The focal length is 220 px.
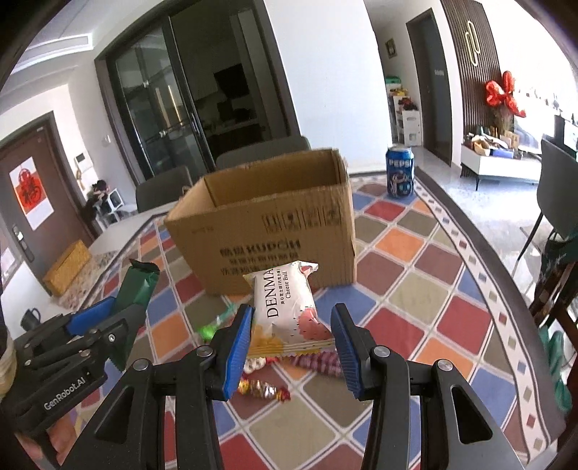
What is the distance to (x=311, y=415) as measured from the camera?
0.178 metres

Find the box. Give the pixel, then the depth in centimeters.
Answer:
[268,217], 23.2 centimeters

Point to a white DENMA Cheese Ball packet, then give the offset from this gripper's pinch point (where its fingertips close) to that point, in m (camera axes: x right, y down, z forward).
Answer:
(289, 308), offset (-0.002, -0.005, -0.013)

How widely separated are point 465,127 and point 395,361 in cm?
269.1

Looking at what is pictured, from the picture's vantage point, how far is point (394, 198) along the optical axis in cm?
45.0

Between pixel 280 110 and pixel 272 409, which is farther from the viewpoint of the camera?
pixel 280 110

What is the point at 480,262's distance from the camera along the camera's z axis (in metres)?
0.256

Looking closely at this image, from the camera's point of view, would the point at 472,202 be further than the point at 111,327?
Yes

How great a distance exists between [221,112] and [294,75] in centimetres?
257.5

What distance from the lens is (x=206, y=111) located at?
299.0cm

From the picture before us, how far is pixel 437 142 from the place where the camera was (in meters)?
2.494

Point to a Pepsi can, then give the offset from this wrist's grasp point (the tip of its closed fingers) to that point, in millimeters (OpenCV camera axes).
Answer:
[399, 171], offset (221, -195, 274)

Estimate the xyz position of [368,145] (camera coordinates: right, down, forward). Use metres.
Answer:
(0.508, -0.683, 1.307)

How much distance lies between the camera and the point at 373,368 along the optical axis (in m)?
0.069

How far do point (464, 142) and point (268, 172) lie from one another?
8.038 ft

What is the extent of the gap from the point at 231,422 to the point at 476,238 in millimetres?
458

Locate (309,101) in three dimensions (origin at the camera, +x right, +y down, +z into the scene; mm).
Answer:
(109, -910, 1157)

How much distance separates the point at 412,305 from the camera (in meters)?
0.248

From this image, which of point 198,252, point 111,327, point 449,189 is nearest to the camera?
point 111,327

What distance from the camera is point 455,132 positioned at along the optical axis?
5.785 feet
